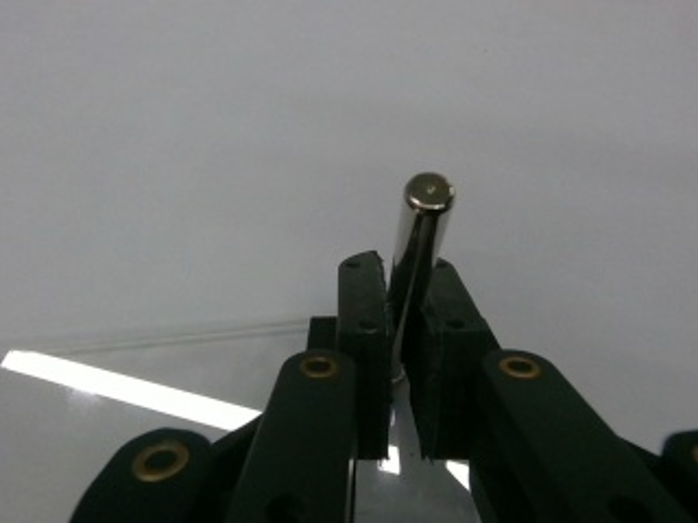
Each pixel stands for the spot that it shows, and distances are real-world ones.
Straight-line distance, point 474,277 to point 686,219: 6.6 cm.
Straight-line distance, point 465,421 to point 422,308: 1.9 cm.
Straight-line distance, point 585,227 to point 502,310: 3.7 cm.
